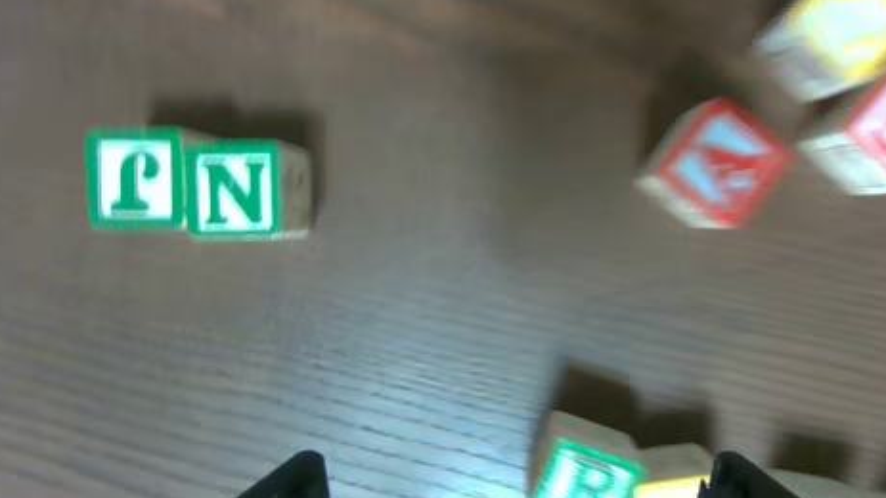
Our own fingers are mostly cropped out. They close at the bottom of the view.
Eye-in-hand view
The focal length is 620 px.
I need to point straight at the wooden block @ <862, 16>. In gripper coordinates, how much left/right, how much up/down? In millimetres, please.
It's 106 millimetres right and 59 millimetres up in the gripper's frame.
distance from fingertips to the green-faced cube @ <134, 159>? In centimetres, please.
About 16.3 centimetres.
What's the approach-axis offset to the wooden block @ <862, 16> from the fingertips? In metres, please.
0.131 metres from the fingertips.
